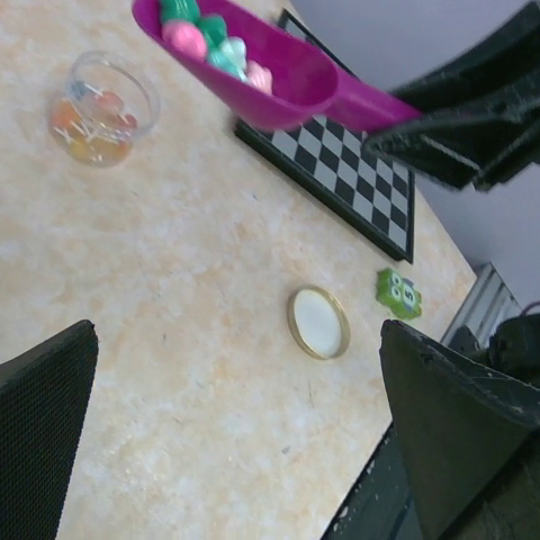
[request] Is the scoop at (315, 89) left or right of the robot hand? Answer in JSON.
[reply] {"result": "right"}
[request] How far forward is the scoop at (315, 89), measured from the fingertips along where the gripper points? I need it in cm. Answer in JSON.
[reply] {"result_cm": 18.8}
